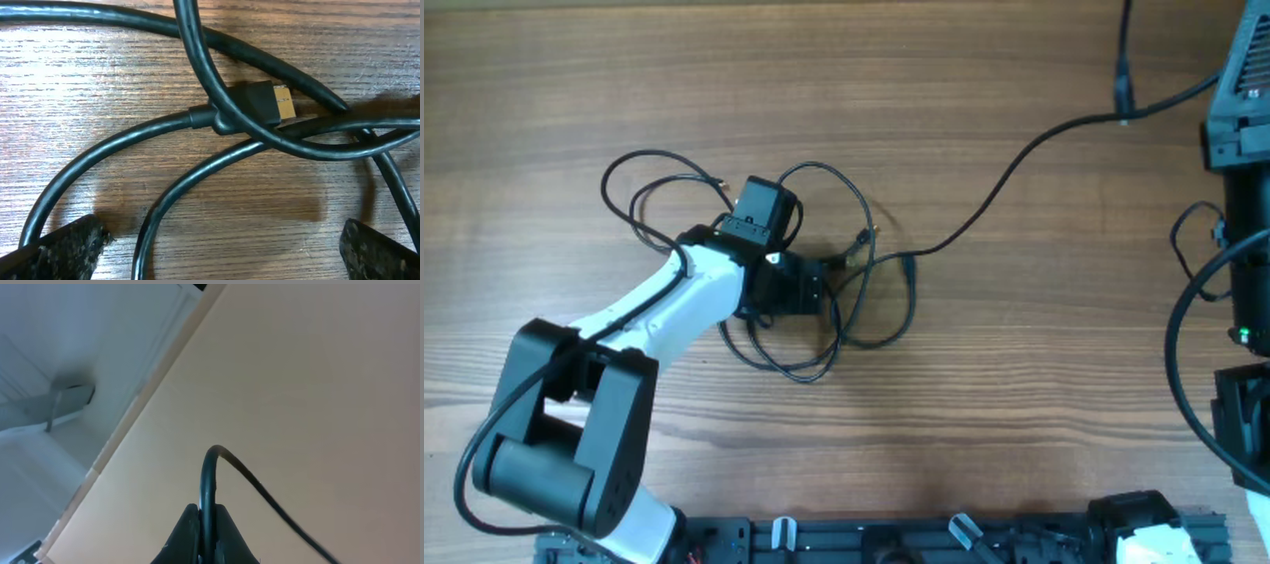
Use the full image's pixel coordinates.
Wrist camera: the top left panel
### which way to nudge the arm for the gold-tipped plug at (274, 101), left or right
right

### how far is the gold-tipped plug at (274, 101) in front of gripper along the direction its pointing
roughly 8 millimetres

